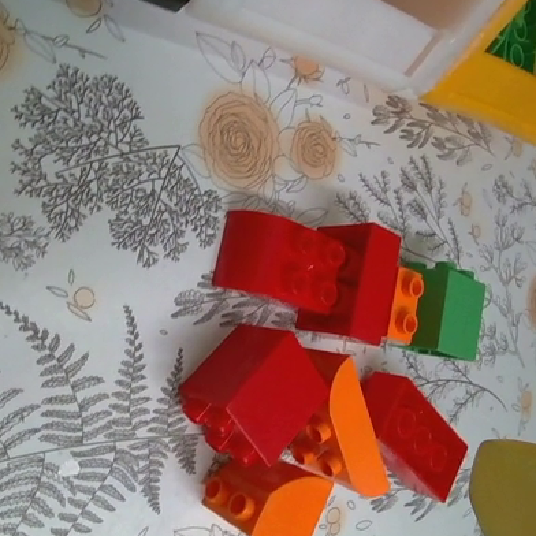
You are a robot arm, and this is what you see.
Query: Working leftmost-first in the camera view, which should be grasped before the other, the curved orange lego seen at column 274, row 503 or the red lego seen at column 423, row 450?
Result: the curved orange lego
Query: To push the red lego seen at column 423, row 450 toward the curved orange lego seen at column 274, row 503, should I put my hand on the left or right side of the red lego seen at column 423, row 450, as seen from the camera?
Result: right
